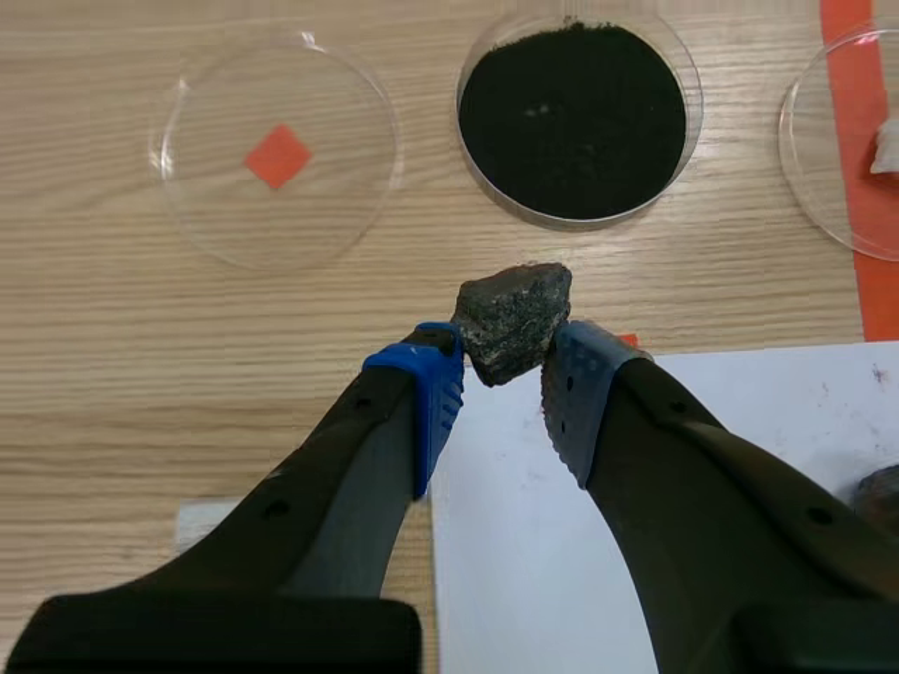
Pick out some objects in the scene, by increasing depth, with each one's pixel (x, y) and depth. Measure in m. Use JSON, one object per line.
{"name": "white paper sheet", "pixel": [531, 579], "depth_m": 0.187}
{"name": "black powder", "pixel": [576, 121], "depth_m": 0.203}
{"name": "clear petri dish", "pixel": [832, 115], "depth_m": 0.205}
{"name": "orange paper square", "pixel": [280, 156], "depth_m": 0.208}
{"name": "clear petri dish", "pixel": [268, 152], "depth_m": 0.208}
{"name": "clear petri dish", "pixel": [513, 27], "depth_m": 0.212}

